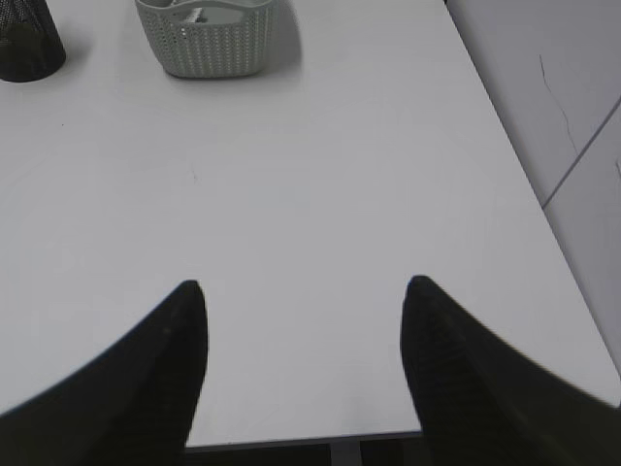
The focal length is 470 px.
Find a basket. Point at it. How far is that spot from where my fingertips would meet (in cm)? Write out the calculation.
Where the fingertips would meet: at (308, 314), depth ~ 12.1 cm
Basket: at (209, 44), depth ~ 48.7 cm
Ahead = object depth - fingertip depth = 48.7 - 12.1 = 36.6 cm
Right of the fingertips ~ -10.4 cm
Down from the fingertips ~ -19.9 cm
Distance = sqrt(ahead**2 + right**2 + down**2) = sqrt(36.6**2 + (-10.4)**2 + (-19.9)**2) = 42.9 cm
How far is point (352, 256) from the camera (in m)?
0.40
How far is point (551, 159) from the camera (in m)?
0.44
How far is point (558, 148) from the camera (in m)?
0.43
